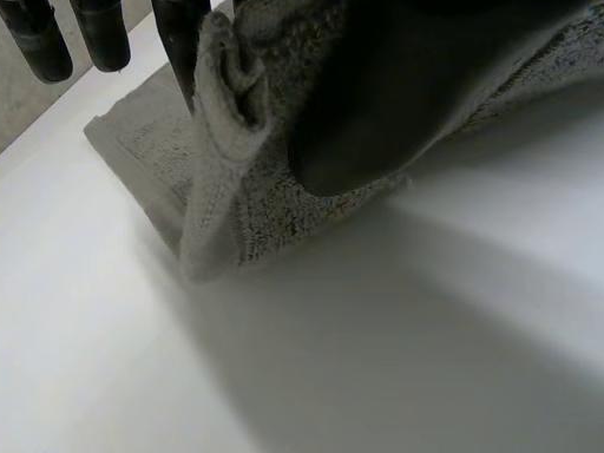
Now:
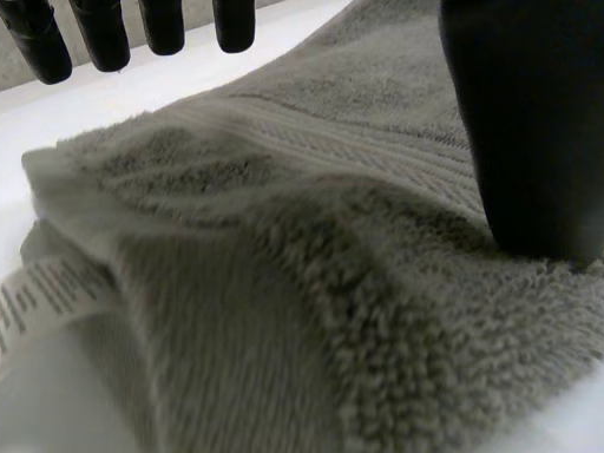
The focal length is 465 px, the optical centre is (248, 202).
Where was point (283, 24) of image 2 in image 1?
out of view
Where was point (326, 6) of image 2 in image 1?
out of view
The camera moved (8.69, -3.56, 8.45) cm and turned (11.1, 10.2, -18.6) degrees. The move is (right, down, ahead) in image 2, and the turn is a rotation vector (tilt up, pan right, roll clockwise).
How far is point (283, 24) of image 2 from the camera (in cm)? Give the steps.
Match in image 1: out of view, so can't triangulate
Depth ≈ 63.6 cm
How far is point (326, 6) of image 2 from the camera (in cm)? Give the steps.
Match in image 1: out of view, so can't triangulate
Depth ≈ 68.7 cm
